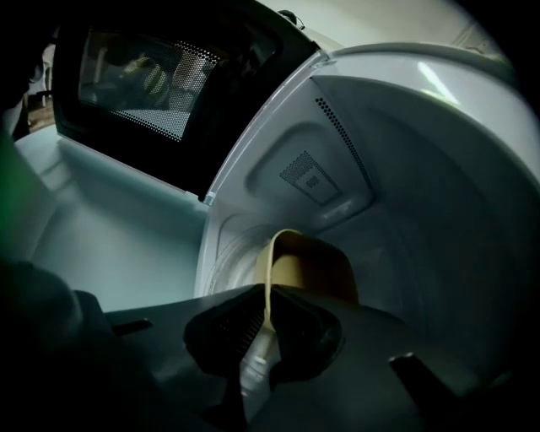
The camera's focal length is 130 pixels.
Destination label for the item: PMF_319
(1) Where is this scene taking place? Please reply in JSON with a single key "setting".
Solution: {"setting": "inside an open microwave"}
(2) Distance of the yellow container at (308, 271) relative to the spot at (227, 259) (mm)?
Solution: That's roughly 113 millimetres.
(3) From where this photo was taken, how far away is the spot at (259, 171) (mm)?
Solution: It's 149 millimetres away.
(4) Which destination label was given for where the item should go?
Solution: The item should go to the destination labelled PMF_319.
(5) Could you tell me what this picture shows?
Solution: A wide-angle view from a gripper shows its dark jaws at a tan-yellow container inside an open white microwave.
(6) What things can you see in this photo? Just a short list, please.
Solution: Microwave, open door, yellowish container, gripper
